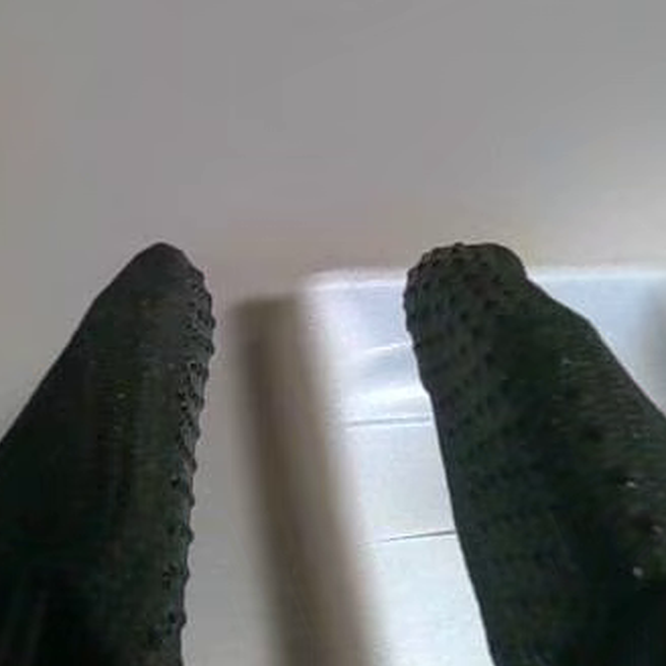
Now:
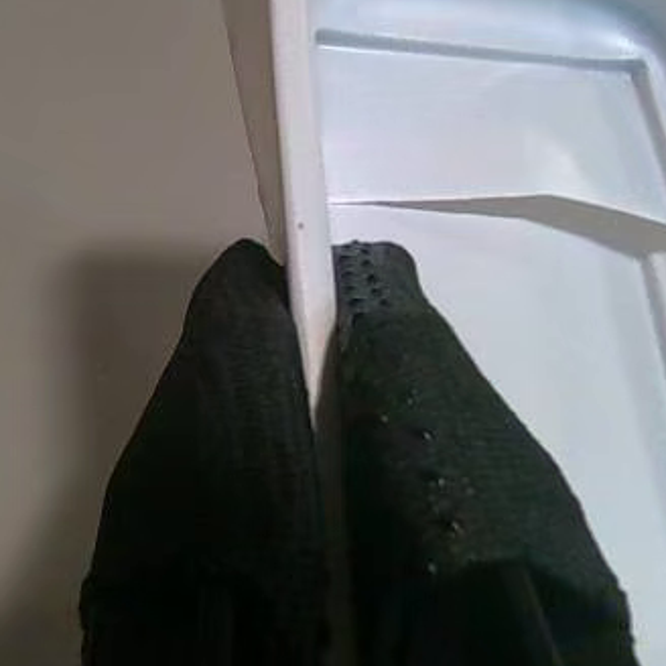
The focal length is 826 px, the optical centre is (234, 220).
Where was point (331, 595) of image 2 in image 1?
on the gripper
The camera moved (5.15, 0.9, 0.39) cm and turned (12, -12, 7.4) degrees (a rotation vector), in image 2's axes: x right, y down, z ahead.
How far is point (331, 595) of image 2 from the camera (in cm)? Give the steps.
Match in image 1: it moves with the camera, so can't triangulate
Depth by eye ≈ 6.3 cm
